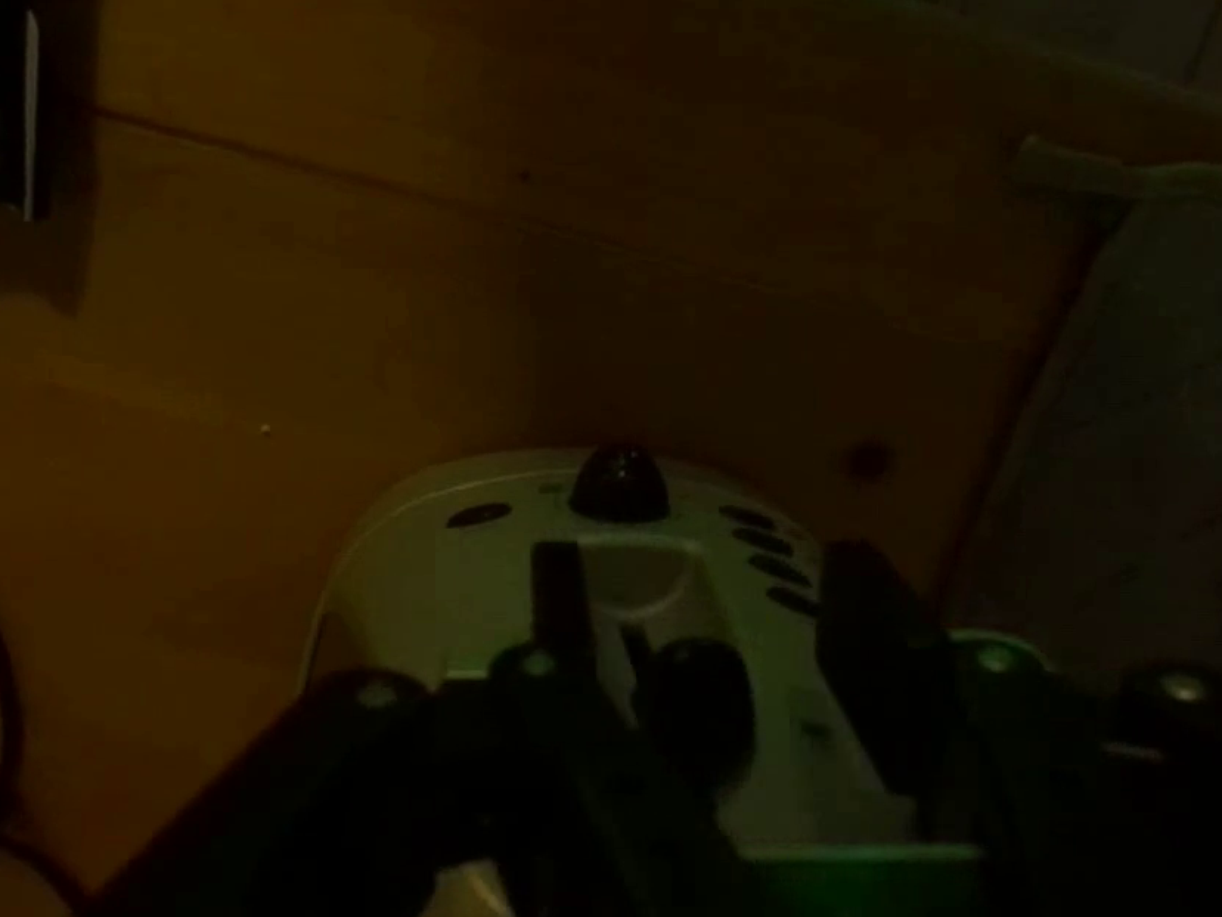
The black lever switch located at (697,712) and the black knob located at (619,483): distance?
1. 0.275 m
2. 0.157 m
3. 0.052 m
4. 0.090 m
4
